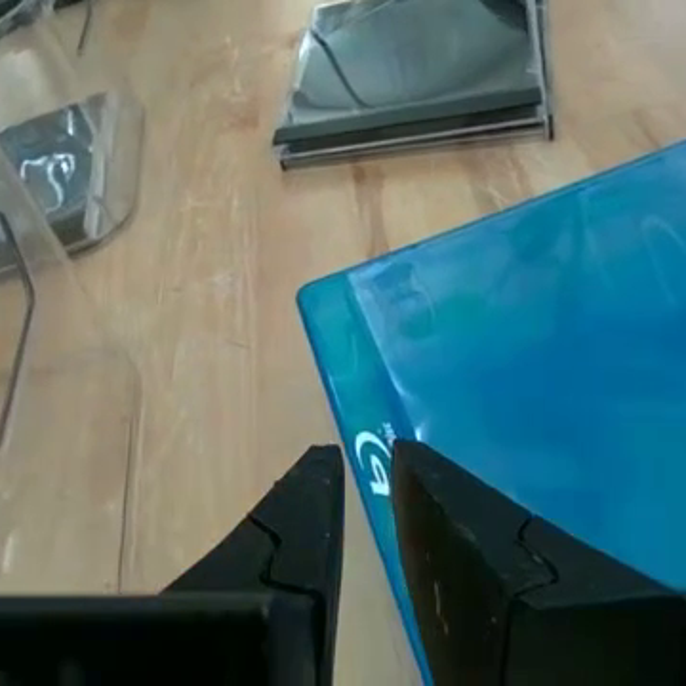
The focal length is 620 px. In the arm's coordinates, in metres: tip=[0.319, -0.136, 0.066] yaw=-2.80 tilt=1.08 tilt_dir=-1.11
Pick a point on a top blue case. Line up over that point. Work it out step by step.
Top blue case: pixel (355, 429)
Where the gripper would land: (404, 599)
Gap right in the image ≈ -0.004 m
Gap up in the image ≈ 0.029 m
Image right, in the arm's axes = (cos(yaw), sin(yaw)) = (cos(-2.80), sin(-2.80)) = (-0.942, -0.335)
Image up, in the arm's axes = (-sin(yaw), cos(yaw)) = (0.335, -0.942)
Move = gap right * image right + gap up * image up = -0.004 * (-0.942, -0.335) + 0.029 * (0.335, -0.942) = (0.013, -0.026) m
Goal = tip + move = (0.319, -0.136) + (0.013, -0.026) = (0.332, -0.162) m
Distance to move = sqrt(0.013^2 + (-0.026)^2) = 0.029 m
Lined up to begin with (within 0.02 m)? 0.029 >= 0.02, so no
